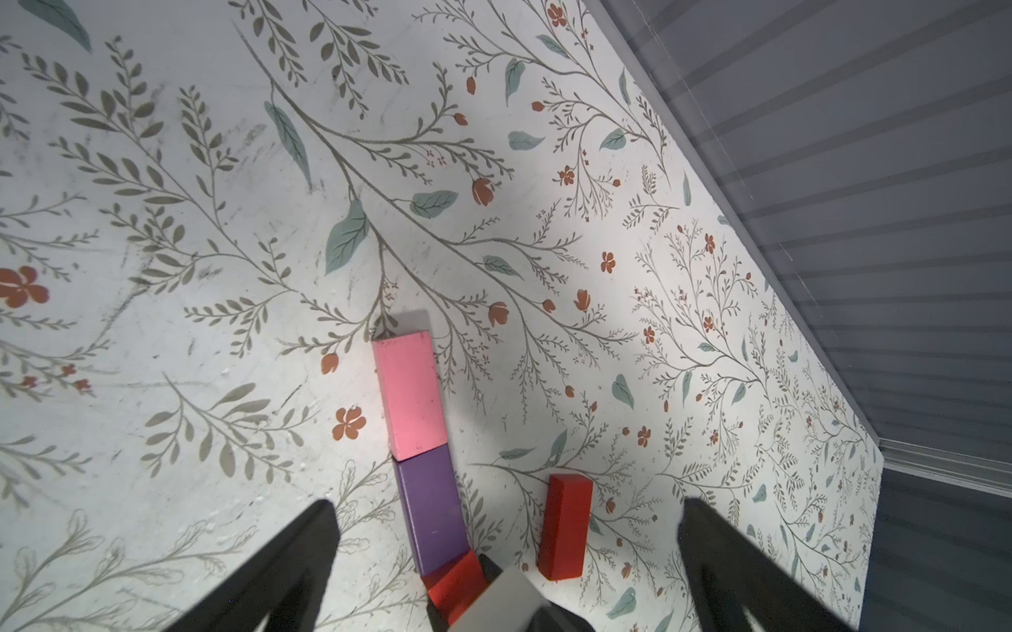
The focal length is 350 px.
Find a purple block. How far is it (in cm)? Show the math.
Location: (430, 501)
Endpoints: (420, 454), (444, 564)
Size in the image = sqrt((444 - 420)^2 + (564 - 454)^2) = 113 px
True size ≈ 6.0 cm
Distance = focal length * true size / size in the image = 350 * 6.0 / 113 = 18.6 cm
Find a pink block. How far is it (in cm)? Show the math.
Location: (406, 361)
Endpoints: (401, 336), (420, 452)
Size in the image = sqrt((420 - 401)^2 + (452 - 336)^2) = 118 px
True size ≈ 5.9 cm
Distance = focal length * true size / size in the image = 350 * 5.9 / 118 = 17.5 cm
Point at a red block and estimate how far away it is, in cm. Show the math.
Location: (571, 488)
Endpoints: (543, 524), (587, 530)
Size in the image = sqrt((587 - 543)^2 + (530 - 524)^2) = 44 px
True size ≈ 3.1 cm
Distance = focal length * true size / size in the image = 350 * 3.1 / 44 = 24.7 cm
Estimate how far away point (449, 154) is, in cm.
21.6
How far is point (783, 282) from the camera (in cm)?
47.5
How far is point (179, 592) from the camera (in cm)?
14.9
